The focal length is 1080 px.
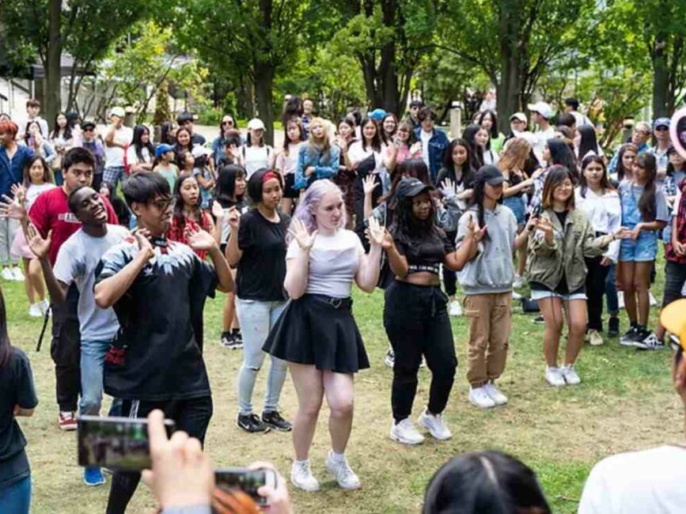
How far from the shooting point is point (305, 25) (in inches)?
950

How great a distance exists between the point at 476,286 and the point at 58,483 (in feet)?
11.0

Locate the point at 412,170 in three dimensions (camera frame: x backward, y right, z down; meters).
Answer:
(-8.52, 0.55, -0.68)

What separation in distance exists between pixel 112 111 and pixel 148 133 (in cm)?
61

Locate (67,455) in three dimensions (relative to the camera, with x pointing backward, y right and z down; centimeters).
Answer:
(-715, -183, 132)

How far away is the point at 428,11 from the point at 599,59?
13.5 feet

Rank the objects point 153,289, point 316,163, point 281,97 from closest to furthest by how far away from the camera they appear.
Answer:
point 153,289
point 316,163
point 281,97

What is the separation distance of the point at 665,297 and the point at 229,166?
402 centimetres

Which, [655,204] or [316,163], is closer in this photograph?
[655,204]

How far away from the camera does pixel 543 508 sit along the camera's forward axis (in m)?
2.37

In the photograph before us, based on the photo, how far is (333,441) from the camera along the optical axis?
6.59m

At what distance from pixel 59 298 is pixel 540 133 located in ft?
30.5

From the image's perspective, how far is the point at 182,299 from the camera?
5329 millimetres

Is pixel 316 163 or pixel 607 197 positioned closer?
pixel 607 197

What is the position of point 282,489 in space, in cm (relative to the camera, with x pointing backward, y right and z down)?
(-237, -13, 51)

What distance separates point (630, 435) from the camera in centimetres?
766

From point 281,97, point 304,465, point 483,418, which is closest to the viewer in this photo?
point 304,465

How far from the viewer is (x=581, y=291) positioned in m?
8.69

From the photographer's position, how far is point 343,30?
22.5 metres

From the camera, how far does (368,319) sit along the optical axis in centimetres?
1115

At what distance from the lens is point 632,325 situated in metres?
10.2

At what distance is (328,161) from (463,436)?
5.84 metres

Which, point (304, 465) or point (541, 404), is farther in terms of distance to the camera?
point (541, 404)
